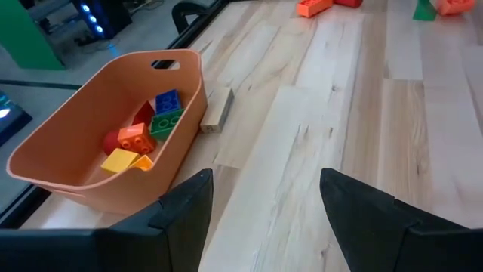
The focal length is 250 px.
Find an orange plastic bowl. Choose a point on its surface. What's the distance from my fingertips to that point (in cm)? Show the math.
Where the fingertips would meet: pixel (266, 181), depth ≈ 11.0 cm
Orange plastic bowl: pixel (45, 163), depth ≈ 25.9 cm
Ahead = object depth - fingertip depth = 25.9 - 11.0 = 14.9 cm
Right of the fingertips ≈ -22.2 cm
Down from the fingertips ≈ 0.8 cm
Straight-line distance = sqrt(ahead^2 + right^2 + down^2) = sqrt(14.9^2 + (-22.2)^2 + 0.8^2) = 26.7 cm
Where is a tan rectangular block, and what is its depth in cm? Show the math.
Position in the image: (216, 111)
Edges: (208, 107), (227, 113)
Span in pixels = sqrt((227 - 208)^2 + (113 - 107)^2) = 20 px
Physical span ≈ 2.6 cm
Distance = focal length * physical span / span in pixels = 250 * 2.6 / 20 = 32.5 cm
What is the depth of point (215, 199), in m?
0.249
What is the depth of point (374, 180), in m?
0.228
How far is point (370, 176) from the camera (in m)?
0.231
